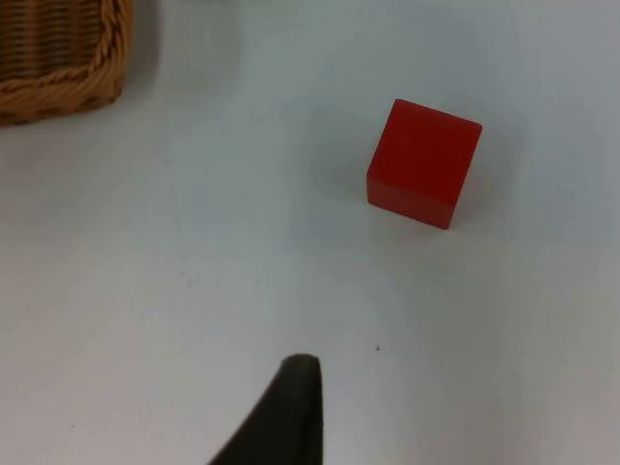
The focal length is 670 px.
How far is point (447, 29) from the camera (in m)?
0.42
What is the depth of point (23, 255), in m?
0.39
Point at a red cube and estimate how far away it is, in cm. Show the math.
Position in the image: (421, 162)
Endpoints: (402, 215), (438, 111)
Apparent span = √((438 - 402)² + (215 - 111)²) = 110 px
Real span ≈ 6.2 cm
Distance = focal length · real span / apparent span = 670 · 6.2 / 110 = 37.8 cm
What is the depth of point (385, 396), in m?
0.36
